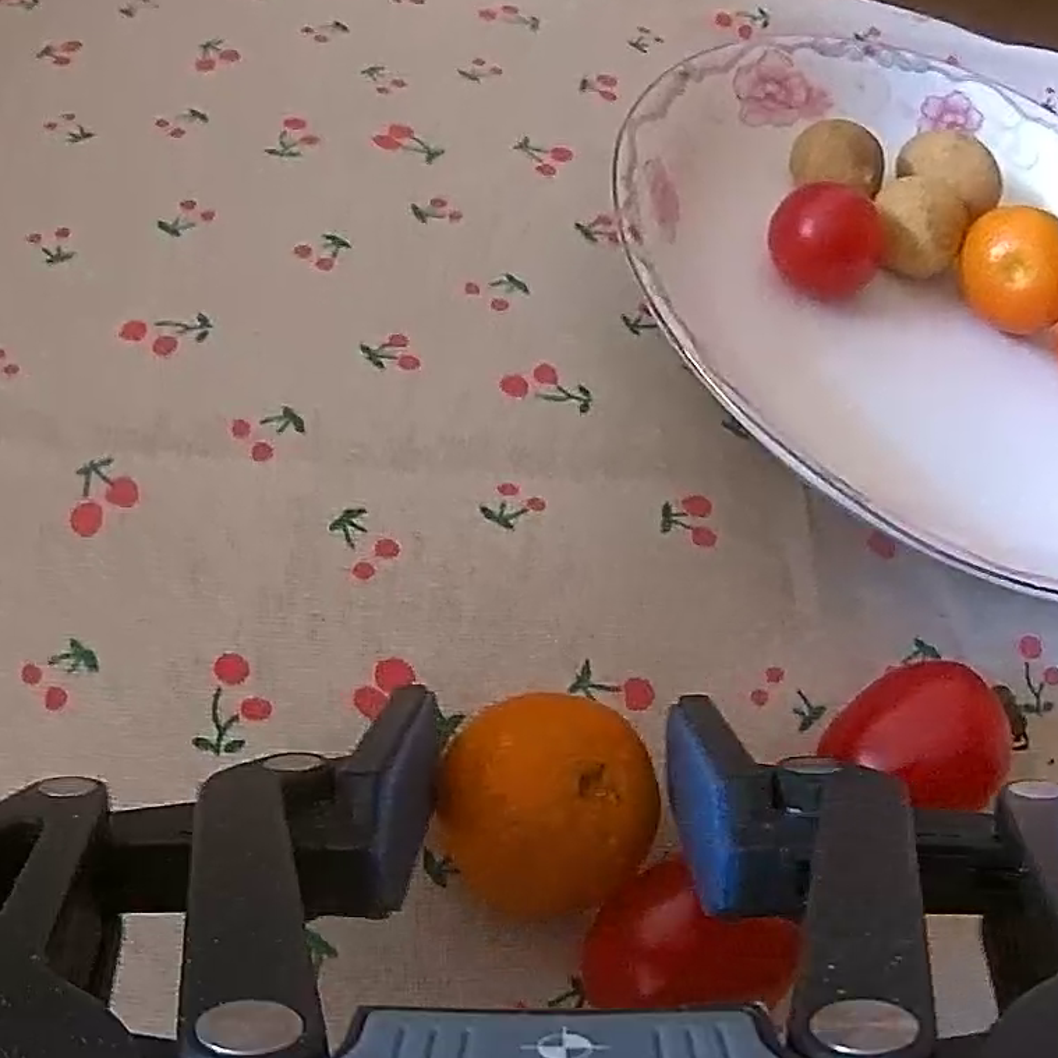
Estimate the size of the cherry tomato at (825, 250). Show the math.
True size ≈ 2.8 cm
Edge pixels: (825, 183), (825, 303)
Size in pixels = 303 − 183 = 120 px
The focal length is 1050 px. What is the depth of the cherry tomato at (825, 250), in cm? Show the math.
Distance = focal length × true size ÷ size in pixels = 1050 × 2.8 ÷ 120 = 24.5 cm
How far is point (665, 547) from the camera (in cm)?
20.3
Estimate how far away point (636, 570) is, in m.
0.198
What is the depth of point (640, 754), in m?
0.151
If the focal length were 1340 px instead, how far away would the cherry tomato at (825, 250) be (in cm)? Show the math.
Distance = focal length × true size ÷ size in pixels = 1340 × 2.8 ÷ 120 = 31.3 cm
